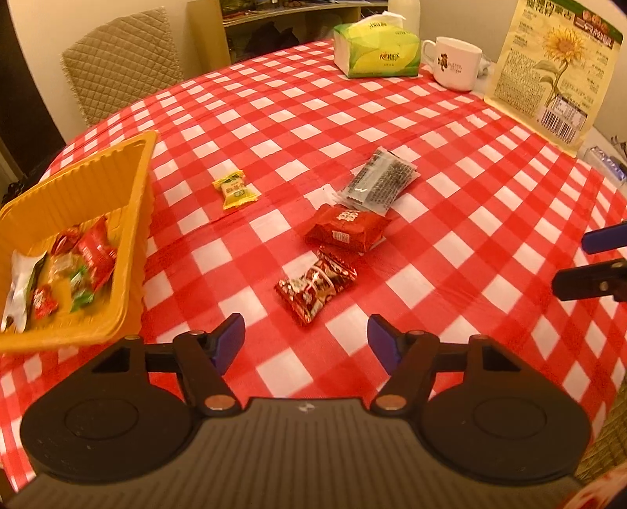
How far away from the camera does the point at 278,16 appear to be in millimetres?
1047

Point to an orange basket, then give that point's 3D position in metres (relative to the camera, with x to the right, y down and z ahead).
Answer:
[137,188], at (-0.127, -0.044, 0.191)

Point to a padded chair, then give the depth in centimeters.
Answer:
[118,59], 72.1 centimeters

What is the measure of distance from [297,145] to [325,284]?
18.2cm

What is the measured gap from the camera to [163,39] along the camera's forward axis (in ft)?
2.54

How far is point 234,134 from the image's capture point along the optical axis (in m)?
0.34

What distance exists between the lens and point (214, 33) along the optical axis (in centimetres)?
78.5

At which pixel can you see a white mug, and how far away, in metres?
(457,63), 0.355 metres

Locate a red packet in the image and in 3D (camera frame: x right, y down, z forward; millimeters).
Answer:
[347, 228], at (29, -13, 204)

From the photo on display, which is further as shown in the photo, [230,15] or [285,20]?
[285,20]

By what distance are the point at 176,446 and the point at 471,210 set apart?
27.9 cm

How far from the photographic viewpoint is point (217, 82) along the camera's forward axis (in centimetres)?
46.6

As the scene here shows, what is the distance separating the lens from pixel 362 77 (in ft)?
1.41

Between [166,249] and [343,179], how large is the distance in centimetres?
17.4

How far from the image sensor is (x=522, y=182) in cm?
26.3

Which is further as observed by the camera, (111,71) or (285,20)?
(285,20)

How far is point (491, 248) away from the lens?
0.22m

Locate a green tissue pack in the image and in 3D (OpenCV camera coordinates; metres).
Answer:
(376, 49), at (0.113, -0.315, 0.379)

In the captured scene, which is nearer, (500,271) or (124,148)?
(500,271)

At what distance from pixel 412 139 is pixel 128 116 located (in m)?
0.48

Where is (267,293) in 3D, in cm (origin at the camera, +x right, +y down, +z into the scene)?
(-2.8, 3.3, 20.7)

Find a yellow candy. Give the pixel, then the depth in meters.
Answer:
[235, 189], 0.262 meters

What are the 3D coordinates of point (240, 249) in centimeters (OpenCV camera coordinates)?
(-5.3, 0.2, 23.1)
